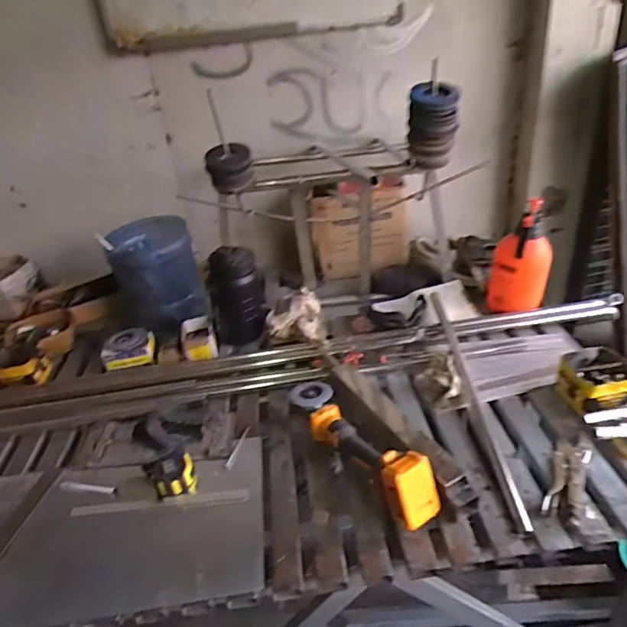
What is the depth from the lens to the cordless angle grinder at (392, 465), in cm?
97.6
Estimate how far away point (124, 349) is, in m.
1.309
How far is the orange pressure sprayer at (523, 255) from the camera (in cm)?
132.4
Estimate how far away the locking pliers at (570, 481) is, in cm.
90.4
